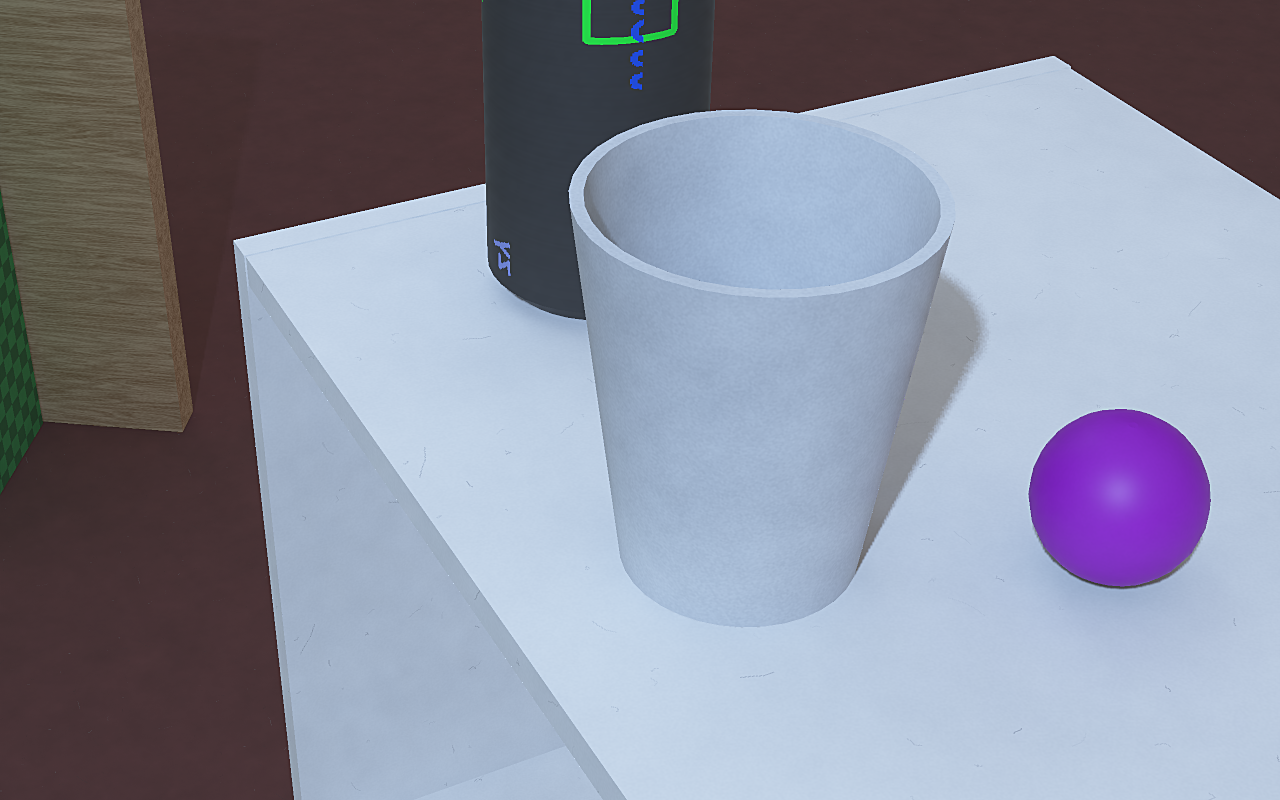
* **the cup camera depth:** 0.385 m
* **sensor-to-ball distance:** 0.424 m
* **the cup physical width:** 0.069 m
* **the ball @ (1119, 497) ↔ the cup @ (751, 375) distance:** 0.094 m
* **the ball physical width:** 0.039 m
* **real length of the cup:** 0.112 m
